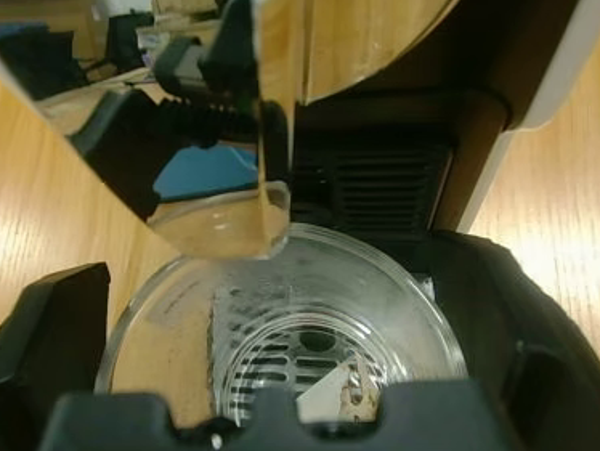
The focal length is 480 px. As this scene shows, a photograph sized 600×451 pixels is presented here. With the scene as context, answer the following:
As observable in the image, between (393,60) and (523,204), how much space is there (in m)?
0.151

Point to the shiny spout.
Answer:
[259,53]

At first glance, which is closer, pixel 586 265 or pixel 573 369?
pixel 573 369

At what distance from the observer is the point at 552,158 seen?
0.707 feet

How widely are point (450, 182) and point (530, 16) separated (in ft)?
0.145

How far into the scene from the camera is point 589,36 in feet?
0.252

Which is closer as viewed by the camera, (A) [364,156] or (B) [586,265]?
(A) [364,156]

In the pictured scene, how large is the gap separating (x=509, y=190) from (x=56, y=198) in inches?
8.65

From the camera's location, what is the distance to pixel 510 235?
0.672 ft

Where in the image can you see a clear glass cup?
(283, 326)

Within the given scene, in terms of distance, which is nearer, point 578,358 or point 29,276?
point 578,358

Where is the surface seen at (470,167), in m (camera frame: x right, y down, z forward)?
(0.037, -0.012, 0.110)

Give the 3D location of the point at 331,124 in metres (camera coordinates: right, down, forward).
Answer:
(0.006, -0.019, 0.098)

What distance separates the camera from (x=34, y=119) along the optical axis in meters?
0.271

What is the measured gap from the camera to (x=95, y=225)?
23.7 cm

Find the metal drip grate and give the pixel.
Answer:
(299, 365)

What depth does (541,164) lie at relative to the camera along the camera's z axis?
215mm

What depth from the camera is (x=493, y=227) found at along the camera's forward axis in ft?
0.680

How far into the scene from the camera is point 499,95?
0.089 m

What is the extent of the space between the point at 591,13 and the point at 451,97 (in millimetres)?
23
